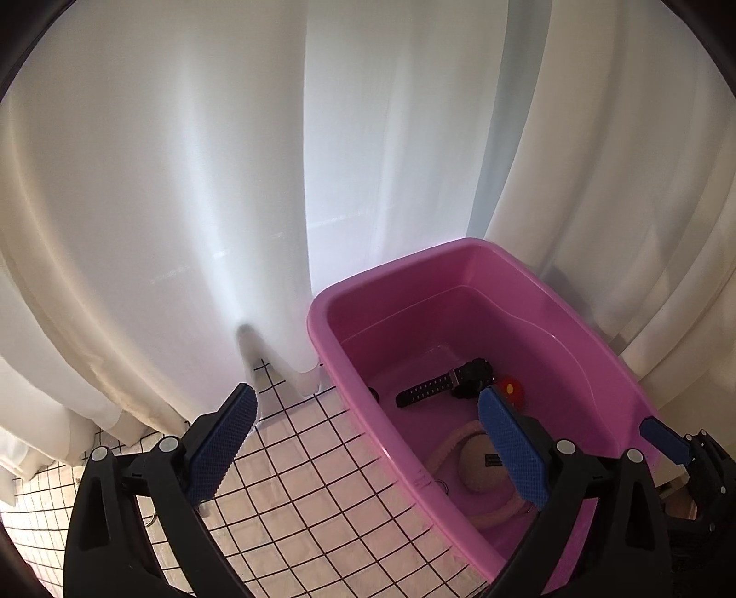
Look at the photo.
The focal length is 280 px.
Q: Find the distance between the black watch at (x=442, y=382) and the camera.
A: around 342 mm
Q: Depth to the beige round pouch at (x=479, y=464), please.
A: around 277 mm
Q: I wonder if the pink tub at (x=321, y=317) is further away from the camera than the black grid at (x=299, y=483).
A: no
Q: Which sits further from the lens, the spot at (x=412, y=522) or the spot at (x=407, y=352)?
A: the spot at (x=407, y=352)
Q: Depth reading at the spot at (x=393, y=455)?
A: around 151 mm
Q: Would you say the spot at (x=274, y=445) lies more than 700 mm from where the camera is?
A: no
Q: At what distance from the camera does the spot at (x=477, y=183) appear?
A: around 275 mm
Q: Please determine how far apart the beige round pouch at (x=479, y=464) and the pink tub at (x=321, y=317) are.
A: around 251 mm
